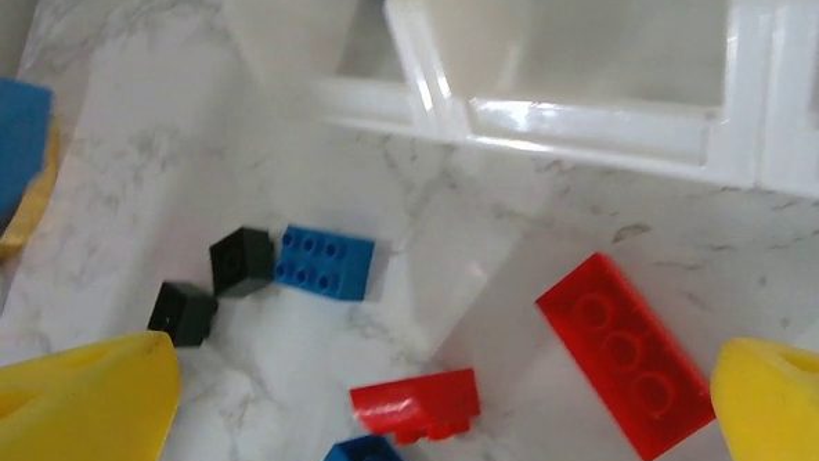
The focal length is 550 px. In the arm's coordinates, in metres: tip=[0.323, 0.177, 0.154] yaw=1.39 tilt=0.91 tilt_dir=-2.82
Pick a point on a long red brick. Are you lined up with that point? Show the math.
Long red brick: at (626, 355)
Spot straight below the gripper: (629, 354)
Offset right in the picture ≈ -0.002 m
Offset up in the picture ≈ 0.000 m
Picture right, in the arm's axes = (cos(yaw), sin(yaw)) = (cos(1.39), sin(1.39)) = (0.180, 0.984)
Picture up, in the arm's axes = (-sin(yaw), cos(yaw)) = (-0.984, 0.180)
Move = offset right × picture right + offset up × picture up = -0.002 × (0.180, 0.984) + 0.000 × (-0.984, 0.180) = (0.000, -0.002) m
New position = tip + move = (0.323, 0.177) + (0.000, -0.002) = (0.323, 0.175) m
Length of the move = √(0.000² + (-0.002)²) = 0.002 m
Lined up (within 0.02 m)? 0.002 < 0.02, so yes
